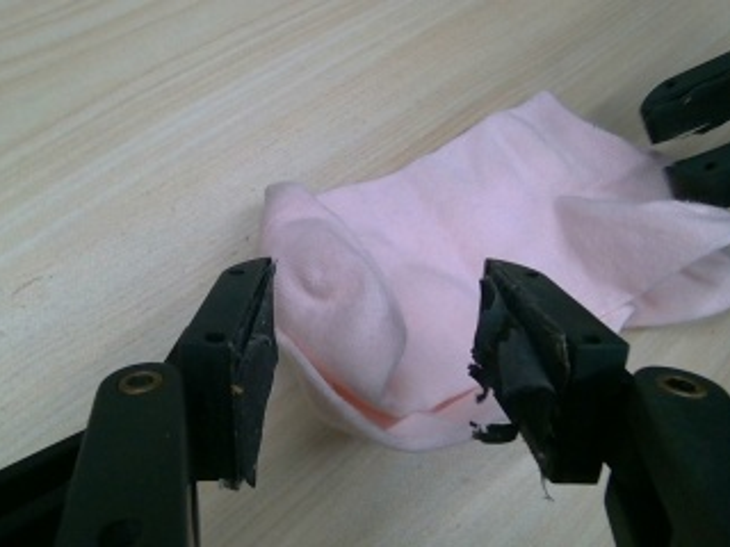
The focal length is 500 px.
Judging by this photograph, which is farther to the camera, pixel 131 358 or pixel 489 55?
pixel 489 55

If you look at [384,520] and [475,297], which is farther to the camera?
[475,297]

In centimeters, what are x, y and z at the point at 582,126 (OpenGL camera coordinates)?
(8.4, 5.7, -19.7)

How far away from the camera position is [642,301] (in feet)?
0.592

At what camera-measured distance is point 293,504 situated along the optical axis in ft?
0.457

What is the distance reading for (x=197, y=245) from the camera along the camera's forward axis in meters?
0.159

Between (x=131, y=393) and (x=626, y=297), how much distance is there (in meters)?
0.164

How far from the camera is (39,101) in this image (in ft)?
0.540

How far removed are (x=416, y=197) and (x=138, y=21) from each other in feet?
0.417

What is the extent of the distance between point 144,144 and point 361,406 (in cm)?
11.7

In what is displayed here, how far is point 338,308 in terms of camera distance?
121mm

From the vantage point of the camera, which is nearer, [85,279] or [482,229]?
[85,279]

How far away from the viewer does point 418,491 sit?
0.487ft

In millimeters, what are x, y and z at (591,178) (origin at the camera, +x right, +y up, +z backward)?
(84, 35, -188)

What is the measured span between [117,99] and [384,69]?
104 millimetres

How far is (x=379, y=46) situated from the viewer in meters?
0.207

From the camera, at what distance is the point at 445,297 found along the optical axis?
0.532ft

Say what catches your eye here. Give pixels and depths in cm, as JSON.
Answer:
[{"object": "sock", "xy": [354, 308], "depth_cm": 11.9}]
